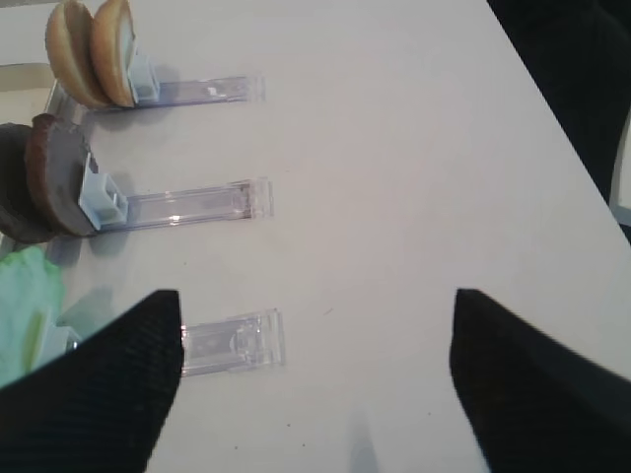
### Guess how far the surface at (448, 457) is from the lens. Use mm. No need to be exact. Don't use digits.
Two hundred eighty-six millimetres

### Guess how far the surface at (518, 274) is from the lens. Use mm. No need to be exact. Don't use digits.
Three hundred fifty-eight millimetres

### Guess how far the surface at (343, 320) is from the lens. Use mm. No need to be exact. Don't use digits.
Three hundred thirty-nine millimetres

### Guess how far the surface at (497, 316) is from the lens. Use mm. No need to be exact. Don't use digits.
One hundred one millimetres

